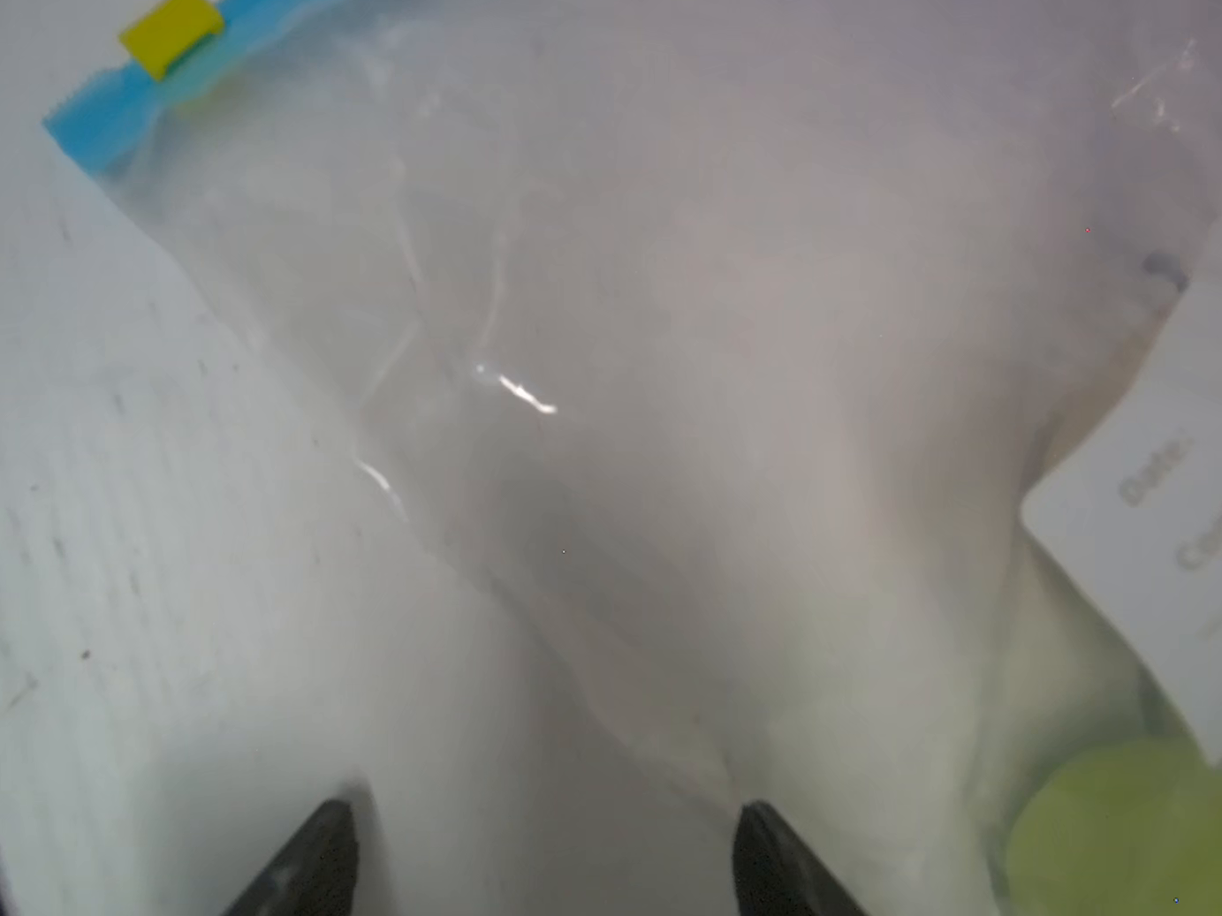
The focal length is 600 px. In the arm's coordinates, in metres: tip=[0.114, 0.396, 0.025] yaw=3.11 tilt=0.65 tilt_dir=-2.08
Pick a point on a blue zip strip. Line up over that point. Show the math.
Blue zip strip: pixel (113, 109)
Going straight down, the gripper lands at: (512, 806)
Error right in the image ≈ -0.067 m
Error up in the image ≈ 0.105 m
Image right, in the arm's axes = (cos(yaw), sin(yaw)) = (cos(3.11), sin(3.11)) = (-1.000, 0.032)
Image up, in the arm's axes = (-sin(yaw), cos(yaw)) = (-0.032, -1.000)
Move = error right × image right + error up × image up = -0.067 × (-1.000, 0.032) + 0.105 × (-0.032, -1.000) = (0.064, -0.107) m
Target = tip + move = (0.114, 0.396) + (0.064, -0.107) = (0.178, 0.289) m
Distance to move = √(0.064² + (-0.107)²) = 0.125 m
Lined up already (within 0.02 m)? 0.125 ≥ 0.02, so no
